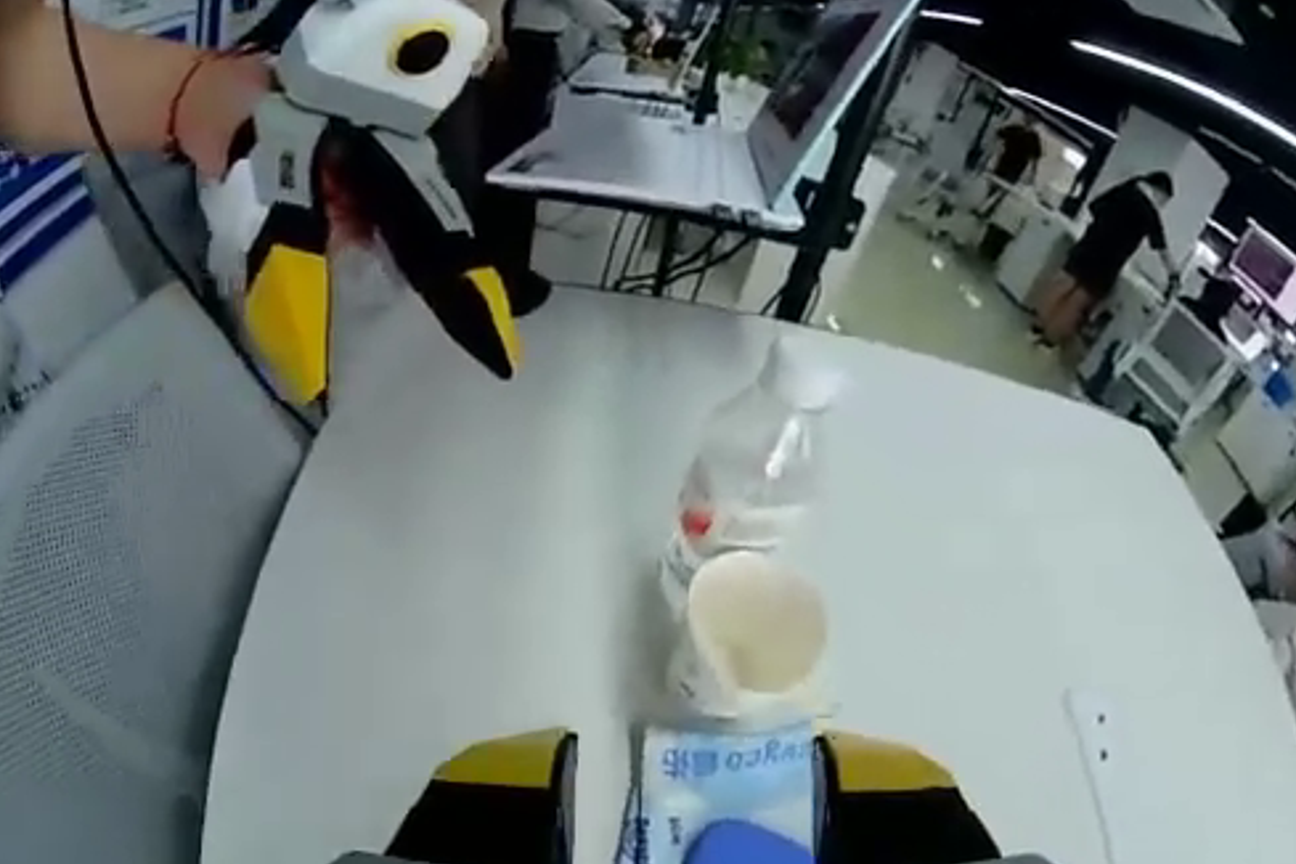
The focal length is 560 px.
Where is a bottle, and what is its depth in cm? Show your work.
Position in the image: (754, 478)
Edges: (692, 461), (807, 507)
Span in the image = sqrt((807 - 692)^2 + (507 - 461)^2) = 124 px
True span ≈ 5.8 cm
Distance = focal length * true span / span in the image = 560 * 5.8 / 124 = 26.2 cm
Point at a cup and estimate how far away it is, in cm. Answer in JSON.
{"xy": [754, 629], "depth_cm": 24.0}
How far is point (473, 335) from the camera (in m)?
0.21
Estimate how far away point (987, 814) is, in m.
0.27
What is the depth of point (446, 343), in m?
0.44
